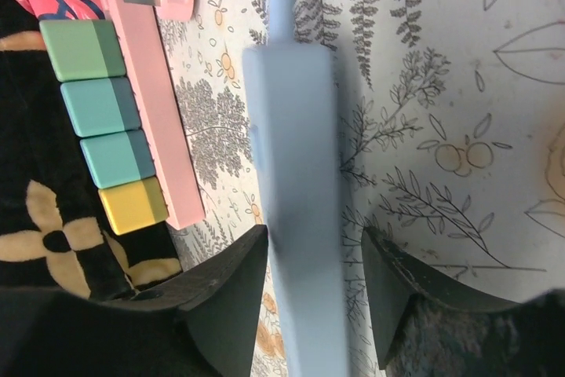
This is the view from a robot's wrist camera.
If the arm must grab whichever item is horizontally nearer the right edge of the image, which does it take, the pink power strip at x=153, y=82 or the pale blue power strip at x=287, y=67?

the pale blue power strip

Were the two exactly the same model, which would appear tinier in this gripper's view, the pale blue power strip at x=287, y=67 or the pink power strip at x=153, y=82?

the pink power strip

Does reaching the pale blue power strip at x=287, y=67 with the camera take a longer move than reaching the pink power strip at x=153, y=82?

no

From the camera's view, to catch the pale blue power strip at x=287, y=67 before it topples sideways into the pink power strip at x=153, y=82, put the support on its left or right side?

left

